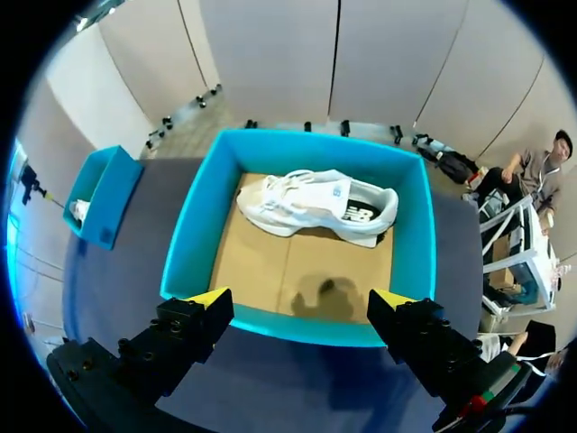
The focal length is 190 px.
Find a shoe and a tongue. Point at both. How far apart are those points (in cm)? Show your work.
Shoe: pixel (357, 209), depth ~ 34.0 cm
Tongue: pixel (329, 196), depth ~ 27.4 cm
Gap in the image plane ~ 6.4 cm
Depth gap = 34.0 - 27.4 = 6.6 cm
Total distance = sqrt(gap in the image plane**2 + depth gap**2) = sqrt(6.4**2 + 6.6**2) = 9.2 cm
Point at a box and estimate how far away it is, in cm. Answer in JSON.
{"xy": [239, 152], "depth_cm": 35.8}
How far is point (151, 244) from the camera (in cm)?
37.4
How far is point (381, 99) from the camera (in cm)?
114.1
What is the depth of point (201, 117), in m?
1.706
